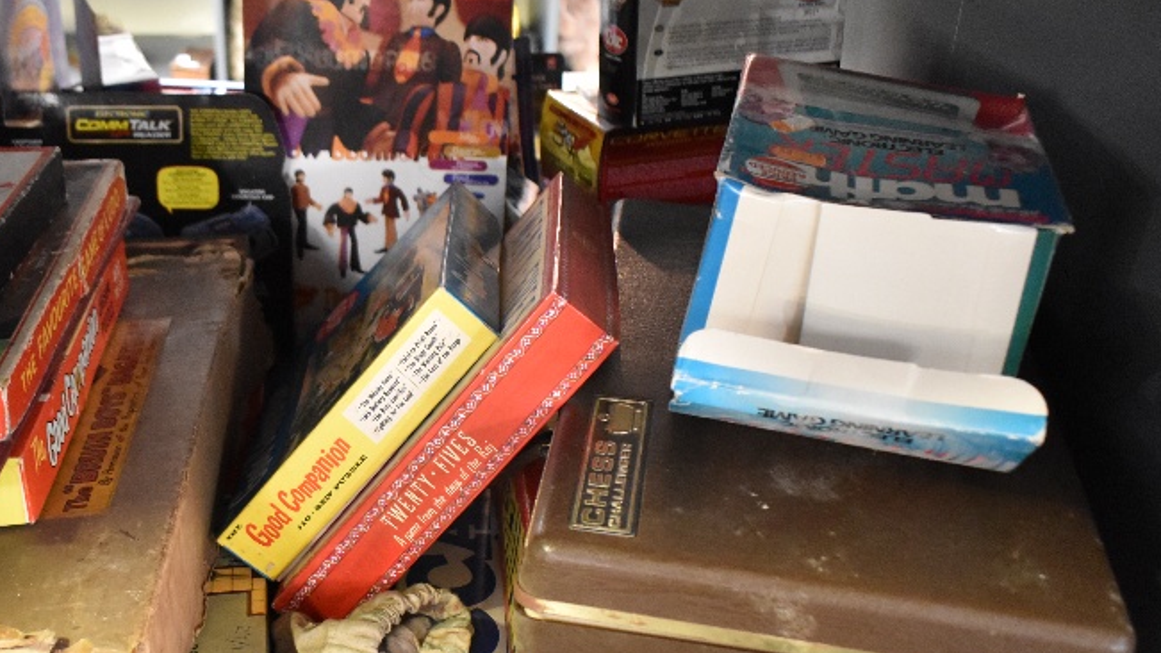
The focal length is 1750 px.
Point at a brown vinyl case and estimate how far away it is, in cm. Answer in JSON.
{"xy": [806, 555], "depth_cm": 89.4}
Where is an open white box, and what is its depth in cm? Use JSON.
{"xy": [874, 268], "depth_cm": 89.6}
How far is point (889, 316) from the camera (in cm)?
91.0
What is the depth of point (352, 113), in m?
1.297
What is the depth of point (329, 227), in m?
1.324
